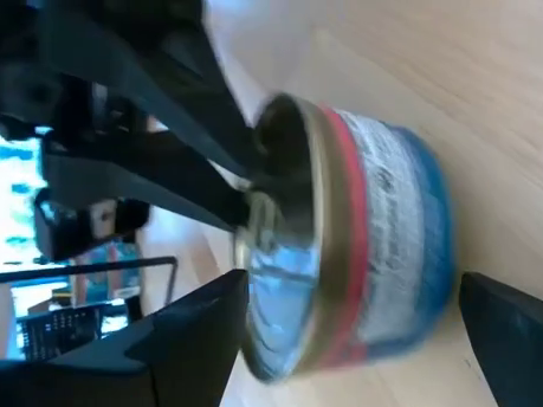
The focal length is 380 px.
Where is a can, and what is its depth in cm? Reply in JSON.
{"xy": [344, 243], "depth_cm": 8.7}
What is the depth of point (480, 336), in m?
0.096
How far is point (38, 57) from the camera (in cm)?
13.5
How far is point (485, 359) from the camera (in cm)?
9.4
